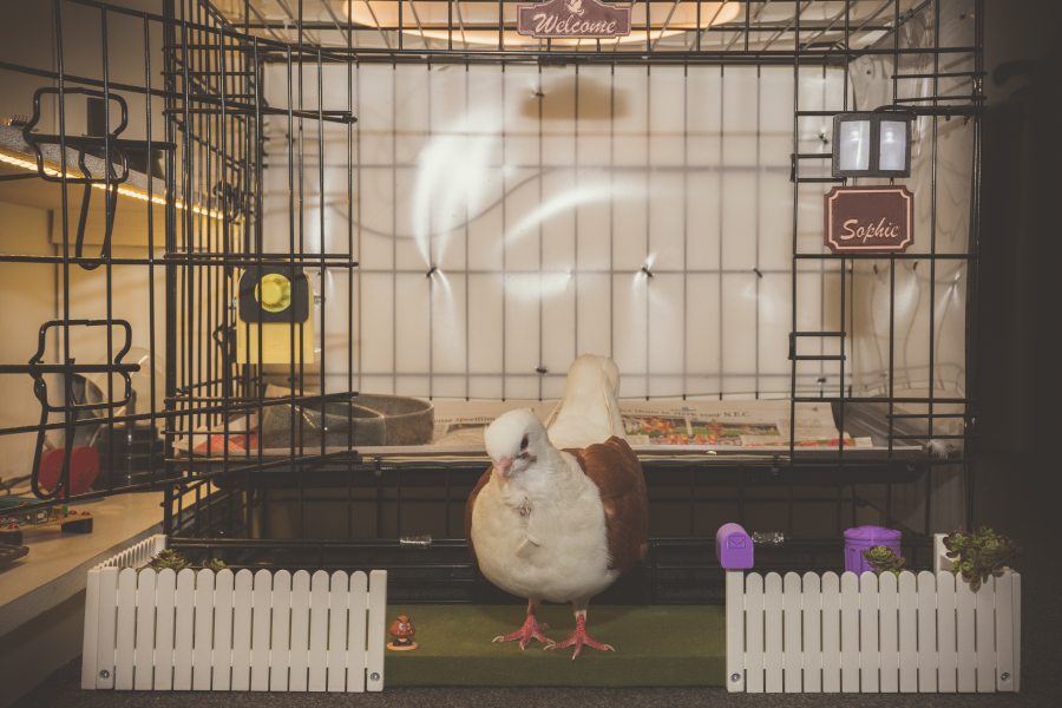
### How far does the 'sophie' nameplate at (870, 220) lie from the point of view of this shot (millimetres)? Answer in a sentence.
In this image, the depth of the 'sophie' nameplate at (870, 220) is roughly 1062 mm.

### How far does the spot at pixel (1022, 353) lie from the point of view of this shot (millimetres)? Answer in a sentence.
In this image, the depth of the spot at pixel (1022, 353) is roughly 1395 mm.

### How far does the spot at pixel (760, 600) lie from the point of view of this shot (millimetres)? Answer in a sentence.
In this image, the depth of the spot at pixel (760, 600) is roughly 953 mm.

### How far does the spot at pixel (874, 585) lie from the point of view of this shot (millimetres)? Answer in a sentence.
In this image, the depth of the spot at pixel (874, 585) is roughly 954 mm.

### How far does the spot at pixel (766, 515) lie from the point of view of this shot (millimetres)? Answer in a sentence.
In this image, the depth of the spot at pixel (766, 515) is roughly 1526 mm.

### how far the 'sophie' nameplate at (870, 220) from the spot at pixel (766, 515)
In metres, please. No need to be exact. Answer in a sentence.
The actual distance between the 'sophie' nameplate at (870, 220) and the spot at pixel (766, 515) is close to 0.61 m.

